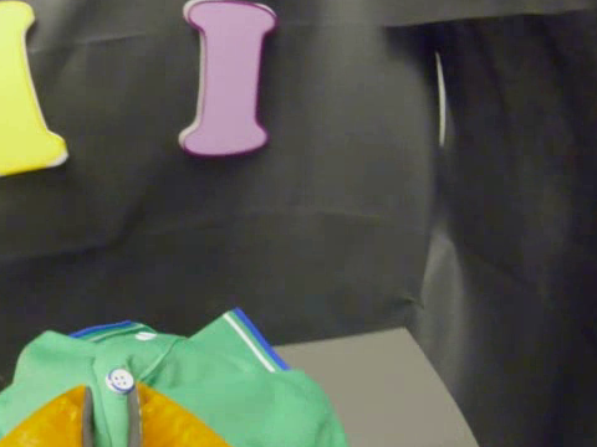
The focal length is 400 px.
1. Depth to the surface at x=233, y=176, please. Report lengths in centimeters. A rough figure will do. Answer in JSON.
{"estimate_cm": 63}
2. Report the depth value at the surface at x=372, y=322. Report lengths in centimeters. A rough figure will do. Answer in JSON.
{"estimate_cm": 84}
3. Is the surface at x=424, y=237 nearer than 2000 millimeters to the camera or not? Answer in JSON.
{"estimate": true}
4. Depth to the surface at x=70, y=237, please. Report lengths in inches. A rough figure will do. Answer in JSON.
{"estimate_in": 22}
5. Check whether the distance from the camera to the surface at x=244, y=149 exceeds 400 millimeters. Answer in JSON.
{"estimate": true}
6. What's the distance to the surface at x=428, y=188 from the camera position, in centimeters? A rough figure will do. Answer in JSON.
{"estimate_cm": 75}
